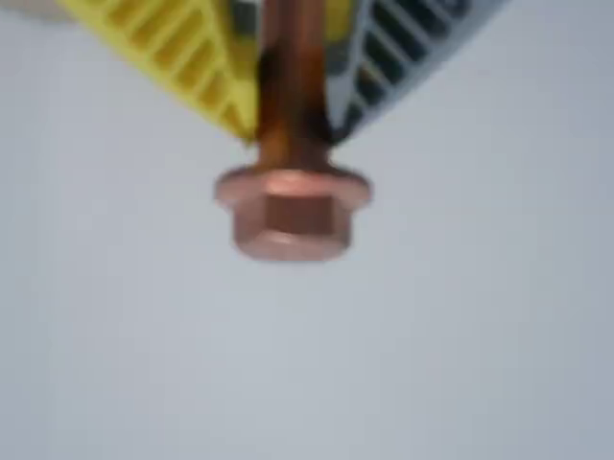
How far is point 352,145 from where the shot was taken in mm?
388

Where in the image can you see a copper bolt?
(293,205)
